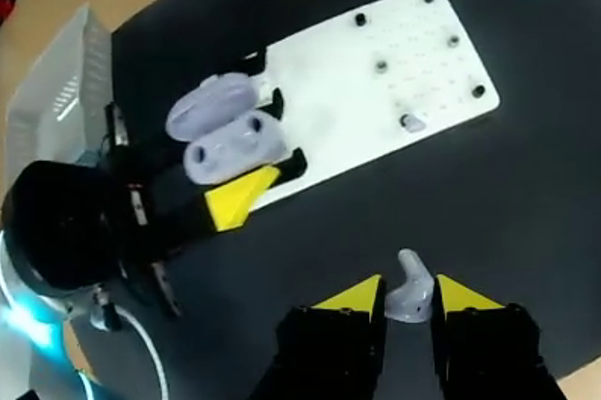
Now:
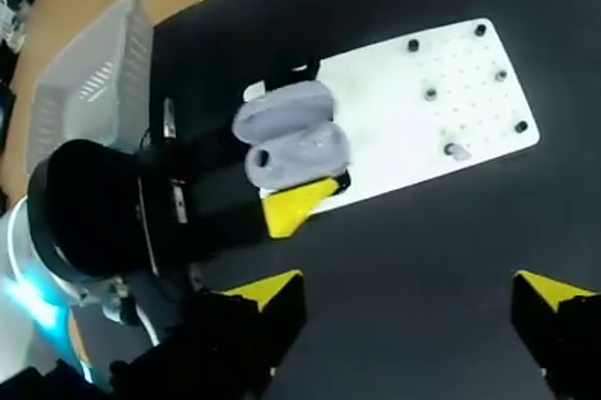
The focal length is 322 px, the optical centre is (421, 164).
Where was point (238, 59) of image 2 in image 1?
[193, 54]
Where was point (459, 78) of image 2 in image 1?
[410, 46]
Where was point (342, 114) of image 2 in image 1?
[291, 96]
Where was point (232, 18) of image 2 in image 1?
[183, 14]
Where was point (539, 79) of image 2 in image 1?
[495, 42]
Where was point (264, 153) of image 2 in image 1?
[200, 149]
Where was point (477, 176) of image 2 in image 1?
[435, 147]
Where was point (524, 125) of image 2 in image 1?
[482, 89]
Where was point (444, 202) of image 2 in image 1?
[404, 175]
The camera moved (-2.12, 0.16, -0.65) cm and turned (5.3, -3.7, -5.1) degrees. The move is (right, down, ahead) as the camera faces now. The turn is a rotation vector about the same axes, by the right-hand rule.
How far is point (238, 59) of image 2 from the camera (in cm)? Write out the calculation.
Same point in image 1: (193, 54)
Lens distortion: too large to triangulate
Depth: about 33.4 cm
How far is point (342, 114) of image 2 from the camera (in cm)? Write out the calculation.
Same point in image 1: (291, 96)
Lens distortion: too large to triangulate
Depth: about 32.0 cm
